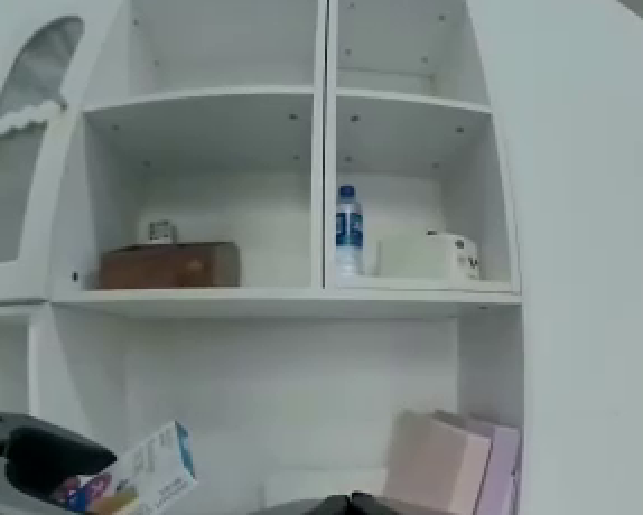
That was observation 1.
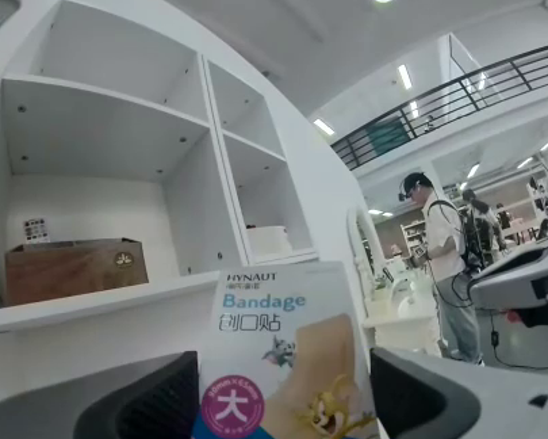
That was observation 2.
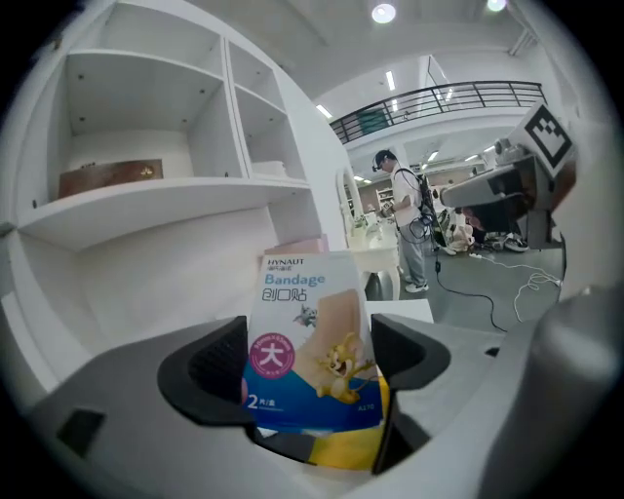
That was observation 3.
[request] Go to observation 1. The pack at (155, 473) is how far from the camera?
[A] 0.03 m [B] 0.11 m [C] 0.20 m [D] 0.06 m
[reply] [C] 0.20 m
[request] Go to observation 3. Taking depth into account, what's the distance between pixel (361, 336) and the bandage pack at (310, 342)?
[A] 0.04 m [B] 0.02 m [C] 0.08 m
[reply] [A] 0.04 m
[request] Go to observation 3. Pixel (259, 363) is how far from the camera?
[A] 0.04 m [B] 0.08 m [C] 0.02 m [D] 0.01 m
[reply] [B] 0.08 m
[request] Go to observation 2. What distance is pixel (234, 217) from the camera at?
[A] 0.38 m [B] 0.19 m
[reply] [A] 0.38 m
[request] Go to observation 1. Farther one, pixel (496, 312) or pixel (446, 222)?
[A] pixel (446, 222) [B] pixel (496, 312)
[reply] [A] pixel (446, 222)
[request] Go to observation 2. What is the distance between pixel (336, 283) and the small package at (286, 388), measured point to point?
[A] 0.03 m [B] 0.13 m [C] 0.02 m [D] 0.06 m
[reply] [D] 0.06 m
